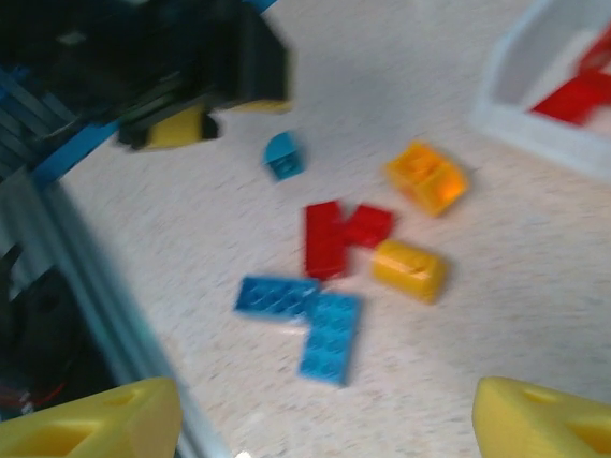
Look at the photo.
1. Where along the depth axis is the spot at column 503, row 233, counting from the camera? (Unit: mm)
Roughly 313 millimeters from the viewpoint.
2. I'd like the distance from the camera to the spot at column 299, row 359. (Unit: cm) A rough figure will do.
About 32 centimeters from the camera.
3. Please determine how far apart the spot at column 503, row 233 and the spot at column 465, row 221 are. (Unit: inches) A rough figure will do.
Just about 1 inch.
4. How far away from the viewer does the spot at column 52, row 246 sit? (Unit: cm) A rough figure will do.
48 centimeters.
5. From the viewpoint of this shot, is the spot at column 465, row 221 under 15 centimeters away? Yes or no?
No
